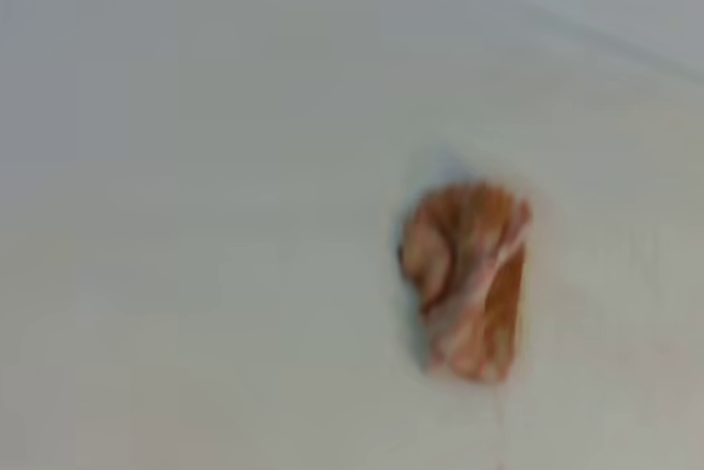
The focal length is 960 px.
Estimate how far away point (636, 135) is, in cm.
52.4
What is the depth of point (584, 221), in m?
0.511
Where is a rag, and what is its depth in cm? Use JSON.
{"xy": [466, 300], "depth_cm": 47.5}
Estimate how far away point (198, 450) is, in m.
0.478
